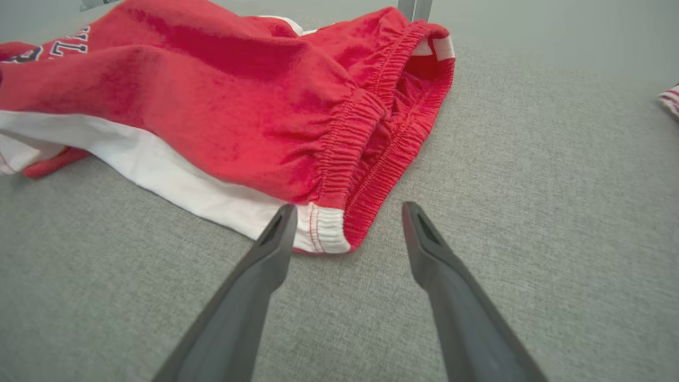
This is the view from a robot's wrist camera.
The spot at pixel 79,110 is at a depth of 14.5 cm.
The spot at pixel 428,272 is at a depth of 8.1 cm.
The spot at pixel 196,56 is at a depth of 15.8 cm.
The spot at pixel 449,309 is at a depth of 6.6 cm.
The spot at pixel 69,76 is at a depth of 13.7 cm.
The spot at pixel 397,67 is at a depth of 17.4 cm.
